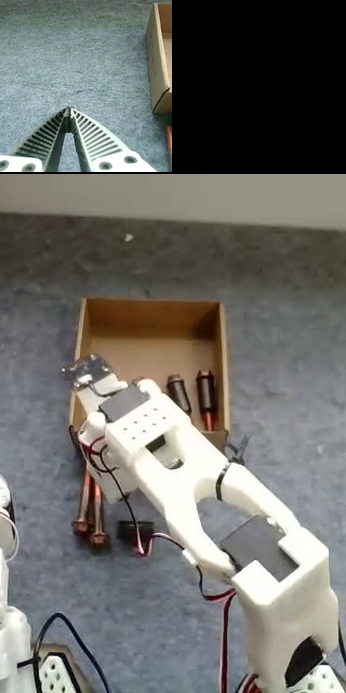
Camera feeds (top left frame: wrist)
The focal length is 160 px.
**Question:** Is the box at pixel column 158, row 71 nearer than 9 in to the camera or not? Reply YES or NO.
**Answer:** YES

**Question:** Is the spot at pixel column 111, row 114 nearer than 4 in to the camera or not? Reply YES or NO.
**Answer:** NO

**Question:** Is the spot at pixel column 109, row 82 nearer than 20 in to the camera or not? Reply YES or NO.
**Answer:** YES

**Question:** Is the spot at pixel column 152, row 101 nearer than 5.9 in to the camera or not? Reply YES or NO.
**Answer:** NO

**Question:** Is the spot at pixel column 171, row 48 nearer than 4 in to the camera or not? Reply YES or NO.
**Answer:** NO

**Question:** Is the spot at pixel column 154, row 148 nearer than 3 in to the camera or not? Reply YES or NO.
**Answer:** NO

